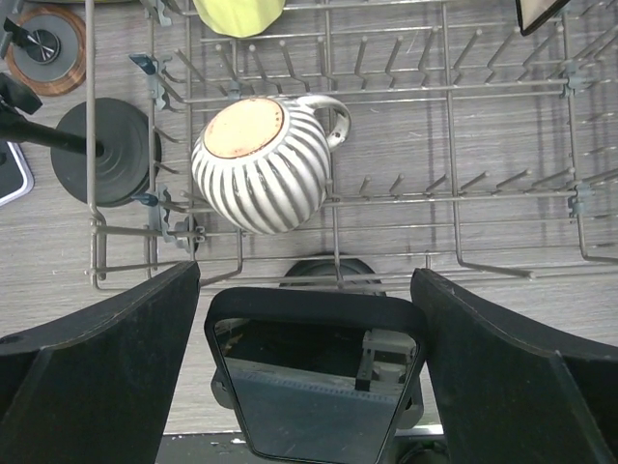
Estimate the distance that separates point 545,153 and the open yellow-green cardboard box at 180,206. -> I don't see an open yellow-green cardboard box.
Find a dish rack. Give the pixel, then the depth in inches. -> 454,174, 15 inches
